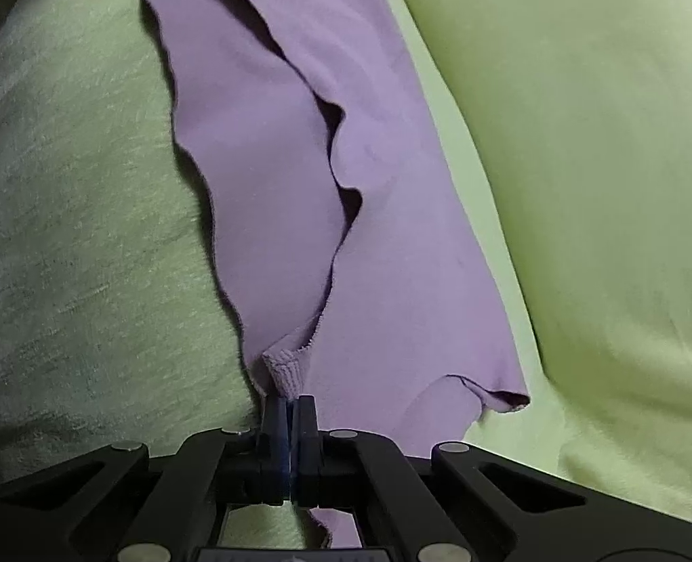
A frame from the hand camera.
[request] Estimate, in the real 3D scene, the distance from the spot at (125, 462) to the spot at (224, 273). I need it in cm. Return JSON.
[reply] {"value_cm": 8.6}
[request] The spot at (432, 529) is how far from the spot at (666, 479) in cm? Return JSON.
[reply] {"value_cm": 64.0}
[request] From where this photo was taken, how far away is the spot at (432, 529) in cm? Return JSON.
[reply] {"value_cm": 6.5}
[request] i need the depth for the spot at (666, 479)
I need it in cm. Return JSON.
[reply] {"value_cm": 51.5}
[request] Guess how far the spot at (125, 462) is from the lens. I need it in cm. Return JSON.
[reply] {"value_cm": 7.8}
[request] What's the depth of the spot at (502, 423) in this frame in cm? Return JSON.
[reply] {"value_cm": 37.8}
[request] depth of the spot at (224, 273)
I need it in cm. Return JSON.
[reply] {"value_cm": 15.7}
